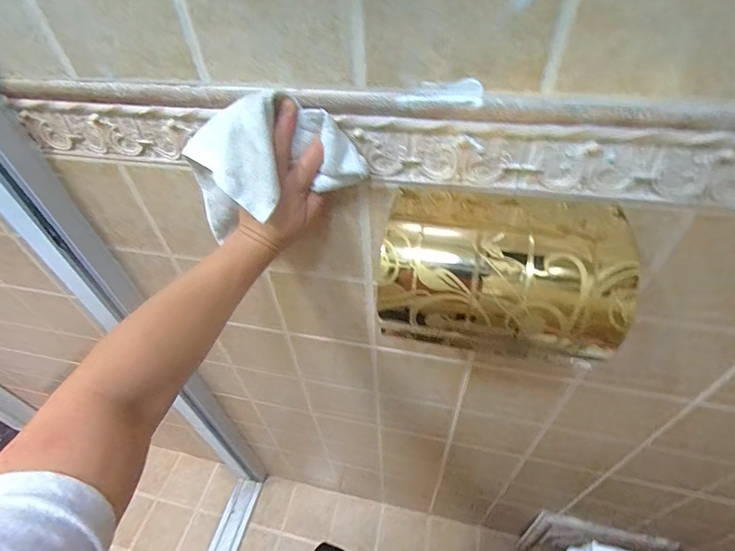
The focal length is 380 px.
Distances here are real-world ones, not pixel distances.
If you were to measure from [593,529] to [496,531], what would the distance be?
27.4cm

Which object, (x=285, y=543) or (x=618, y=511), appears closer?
(x=618, y=511)

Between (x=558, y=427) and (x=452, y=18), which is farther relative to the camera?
(x=558, y=427)

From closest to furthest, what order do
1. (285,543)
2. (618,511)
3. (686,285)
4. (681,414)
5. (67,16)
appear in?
(67,16), (686,285), (681,414), (618,511), (285,543)

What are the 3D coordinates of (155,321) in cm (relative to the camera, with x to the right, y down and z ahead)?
(-18.1, 3.9, 32.0)

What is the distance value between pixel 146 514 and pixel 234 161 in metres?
1.302

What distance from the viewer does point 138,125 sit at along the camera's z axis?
1.322 ft

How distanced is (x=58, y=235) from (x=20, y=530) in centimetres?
44.5

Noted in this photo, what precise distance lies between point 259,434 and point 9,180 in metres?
0.790

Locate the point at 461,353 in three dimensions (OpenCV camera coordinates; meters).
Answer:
(0.140, 0.115, 0.556)

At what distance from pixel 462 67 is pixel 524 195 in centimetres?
13.5

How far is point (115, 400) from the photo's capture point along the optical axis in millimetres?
270

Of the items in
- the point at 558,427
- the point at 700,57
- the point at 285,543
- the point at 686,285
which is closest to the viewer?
the point at 700,57

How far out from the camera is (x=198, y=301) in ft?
1.153

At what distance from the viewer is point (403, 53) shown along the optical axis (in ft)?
0.981

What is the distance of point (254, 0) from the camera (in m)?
0.298

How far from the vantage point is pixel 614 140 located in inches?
12.27

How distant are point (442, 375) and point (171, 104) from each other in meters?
0.515

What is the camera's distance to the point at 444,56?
0.296 meters

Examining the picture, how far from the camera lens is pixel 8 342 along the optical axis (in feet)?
3.292

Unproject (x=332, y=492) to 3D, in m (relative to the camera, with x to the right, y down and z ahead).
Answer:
(-0.109, 0.688, 1.187)

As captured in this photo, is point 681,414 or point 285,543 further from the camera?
point 285,543

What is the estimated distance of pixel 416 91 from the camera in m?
0.318
